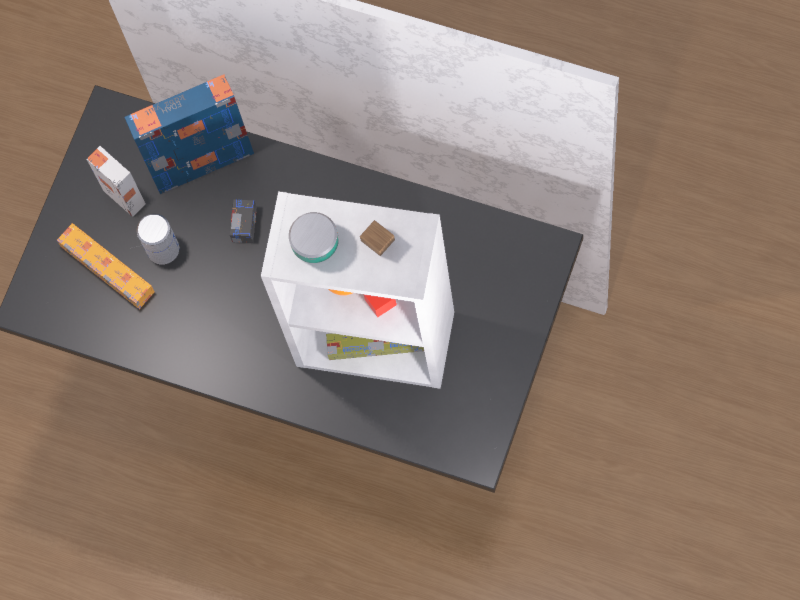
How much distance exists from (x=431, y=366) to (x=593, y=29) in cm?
166.1

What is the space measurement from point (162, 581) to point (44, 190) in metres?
1.046

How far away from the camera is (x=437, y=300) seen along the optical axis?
13.418ft

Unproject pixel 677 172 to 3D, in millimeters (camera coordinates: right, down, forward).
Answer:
(679, -312, 5494)

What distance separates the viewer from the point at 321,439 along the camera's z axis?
5.341 meters

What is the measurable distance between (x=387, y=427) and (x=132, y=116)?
775mm

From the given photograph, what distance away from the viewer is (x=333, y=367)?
4390mm

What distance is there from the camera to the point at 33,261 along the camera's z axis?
4.524 m

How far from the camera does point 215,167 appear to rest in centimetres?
454.6

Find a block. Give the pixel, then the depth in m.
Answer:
(377, 238), 3.883 m

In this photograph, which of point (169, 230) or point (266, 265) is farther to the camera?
point (169, 230)

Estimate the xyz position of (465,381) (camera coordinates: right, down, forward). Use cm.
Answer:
(12.8, 15.9, 437.9)

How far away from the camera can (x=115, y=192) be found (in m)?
4.455

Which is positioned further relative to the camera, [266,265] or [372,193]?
[372,193]

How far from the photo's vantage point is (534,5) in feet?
18.585

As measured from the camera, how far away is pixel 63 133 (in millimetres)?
5644

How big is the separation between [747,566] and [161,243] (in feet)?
5.426

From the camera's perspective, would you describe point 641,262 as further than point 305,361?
Yes
